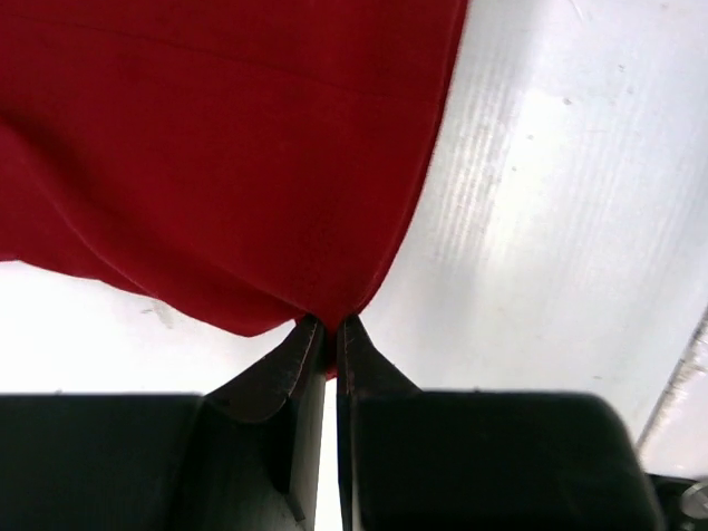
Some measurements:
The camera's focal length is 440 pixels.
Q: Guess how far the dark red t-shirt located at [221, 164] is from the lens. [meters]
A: ~0.188 meters
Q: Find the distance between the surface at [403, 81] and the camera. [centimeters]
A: ~18.2 centimeters
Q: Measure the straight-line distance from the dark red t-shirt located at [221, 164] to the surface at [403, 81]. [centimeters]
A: ~8.5 centimeters
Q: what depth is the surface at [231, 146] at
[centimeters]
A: ~18.6 centimeters
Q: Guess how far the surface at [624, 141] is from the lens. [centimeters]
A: ~19.8 centimeters
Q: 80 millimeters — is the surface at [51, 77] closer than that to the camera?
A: No
